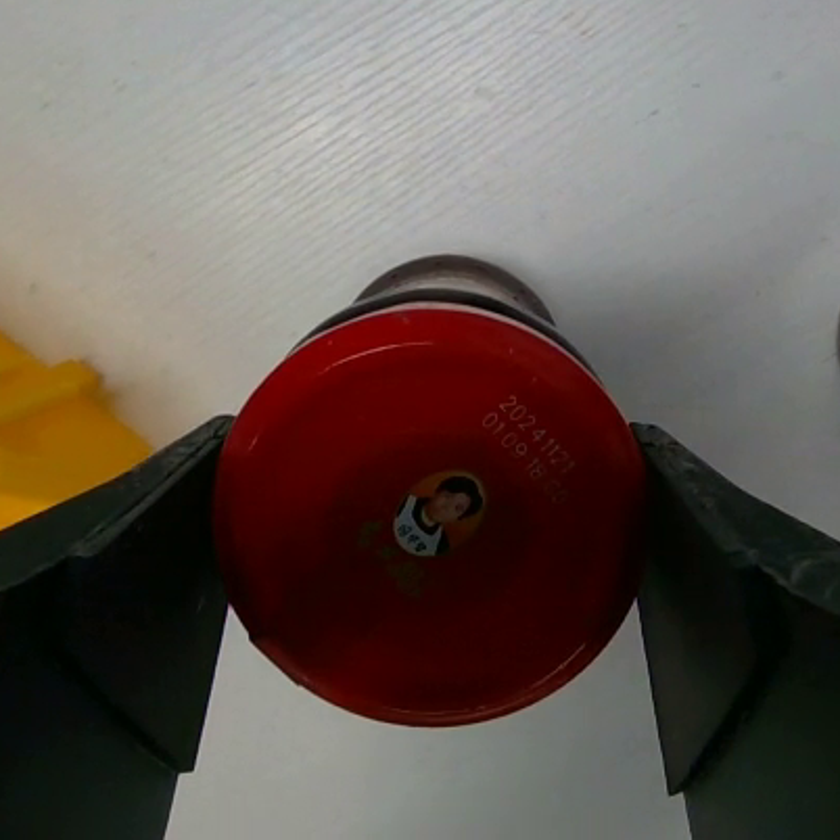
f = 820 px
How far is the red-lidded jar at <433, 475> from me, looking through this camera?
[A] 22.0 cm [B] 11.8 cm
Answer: B
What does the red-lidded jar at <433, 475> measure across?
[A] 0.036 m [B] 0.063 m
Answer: B
